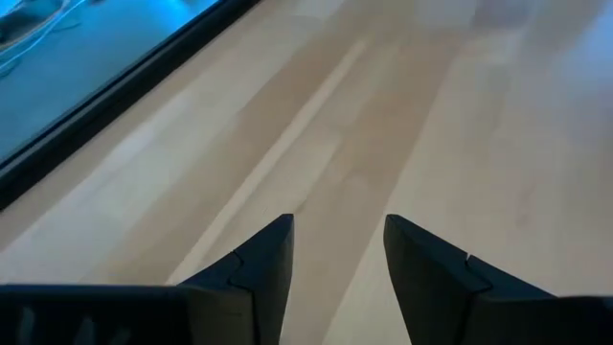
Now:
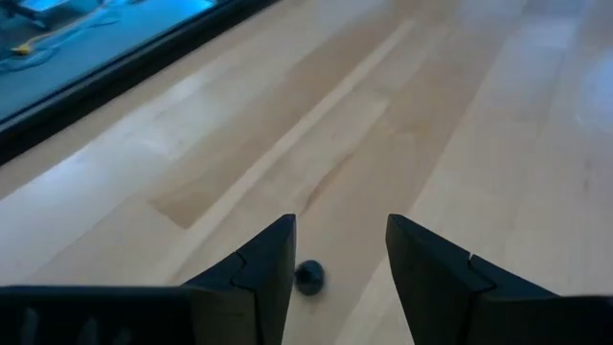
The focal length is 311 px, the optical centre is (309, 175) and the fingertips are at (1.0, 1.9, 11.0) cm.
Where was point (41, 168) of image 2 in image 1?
out of view
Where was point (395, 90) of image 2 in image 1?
[344, 129]
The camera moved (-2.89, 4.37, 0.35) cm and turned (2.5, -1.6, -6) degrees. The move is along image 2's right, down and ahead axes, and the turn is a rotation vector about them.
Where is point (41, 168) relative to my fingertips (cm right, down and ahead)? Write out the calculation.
Same point in image 1: out of view, so can't triangulate
Estimated depth: about 20.3 cm
Right of the camera: about -17.7 cm
Down from the camera: about -0.5 cm
From the fingertips = (right, down, depth) - fingertips = (-17.7, -0.5, 20.3) - (1.0, 1.9, 11.0) = (-18.7, -2.4, 9.3) cm
If I closed now, would that point be between the fingertips? no
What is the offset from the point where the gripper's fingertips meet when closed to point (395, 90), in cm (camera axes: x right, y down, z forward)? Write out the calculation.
Same point in image 1: (344, 129)
Lens distortion: small
With the camera's turn undone = (344, 129) rotated by (-2.5, 1.6, 6) degrees = (357, 147)
Shift in y = 147 - 90 = 57 px
Pixels from centre = 147 - 175 = -28 px
Depth = (focal length * move down - pixels from centre * move ahead) / shift = (311 * 4.37 - (-28) * 0.35) / 57 = (1359.07 - (-9.8)) / 57 = 1368.87 / 57 = 24.0 cm
Right of the camera = (x - centre x) * depth / focal length = (395 - 309) * 24.0 / 311 = 6.6 cm
Down from the camera = (y - centre y) * depth / focal length = (90 - 175) * 24.0 / 311 = -6.6 cm
From the fingertips = (right, down, depth) - fingertips = (6.6, -6.6, 24.0) - (1.0, 1.9, 11.0) = (5.6, -8.5, 13.0) cm
If I closed now, would that point be between the fingertips? no
